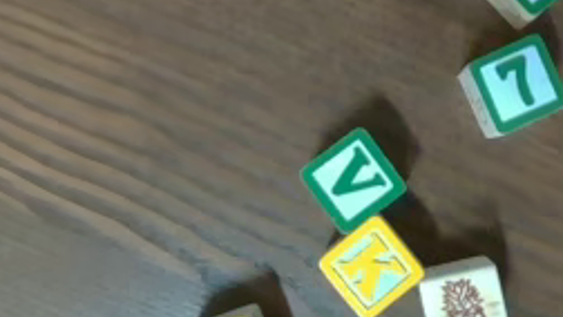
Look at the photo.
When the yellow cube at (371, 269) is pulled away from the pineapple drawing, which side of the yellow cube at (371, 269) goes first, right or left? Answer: left
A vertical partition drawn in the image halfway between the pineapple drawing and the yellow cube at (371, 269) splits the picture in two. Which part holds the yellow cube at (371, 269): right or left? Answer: left
